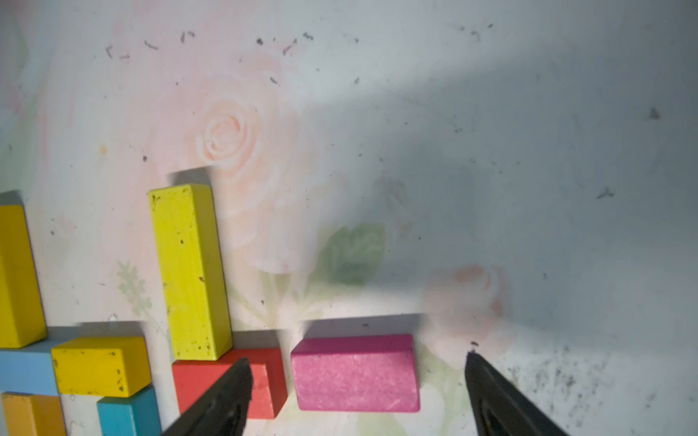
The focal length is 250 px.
**How much should the hand move up or down, in its own frame, to line up with the yellow block near (183, 212)? A rough figure will do.**
Up by 3 centimeters.

**Work out how far the gripper fingertips are from the red wooden block near (195, 374). A rough figure will do.**
Around 10 centimeters.

**From the jaws, how far left or right is the yellow block near (183, 212)? A rough figure will do.**
Left by 9 centimeters.

**how far forward must the claw go to be level with the magenta block near (352, 374)
A rough figure will do.**
Around 1 centimeter.

**What's the approach distance from the fingertips to the yellow block near (183, 212)? A rough figure will do.**
Around 5 centimeters.

**how far left right up down to get on the magenta block near (352, 374)
A rough figure will do.**
Right by 0 centimeters and down by 2 centimeters.

